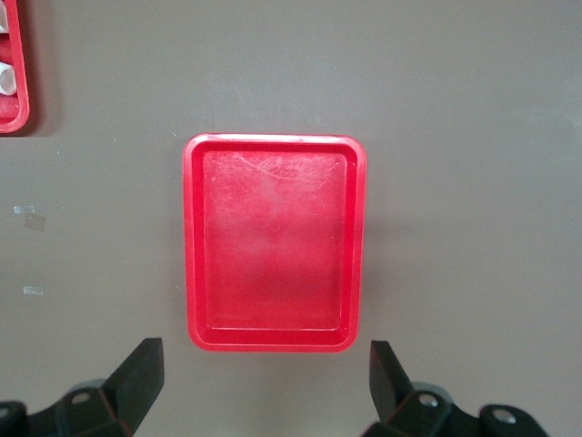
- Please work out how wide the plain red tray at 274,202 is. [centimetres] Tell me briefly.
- Close to 26.4 centimeters.
